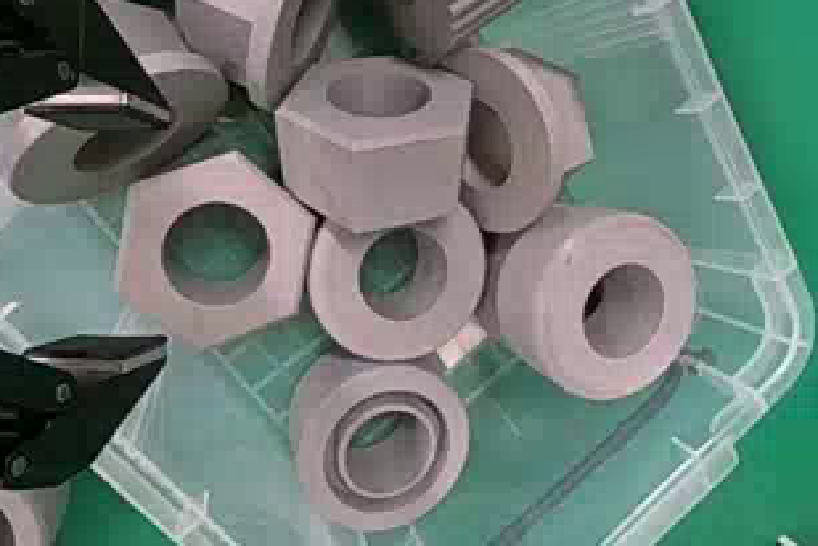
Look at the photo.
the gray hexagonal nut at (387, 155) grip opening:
85mm.
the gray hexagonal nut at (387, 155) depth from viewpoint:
239mm.
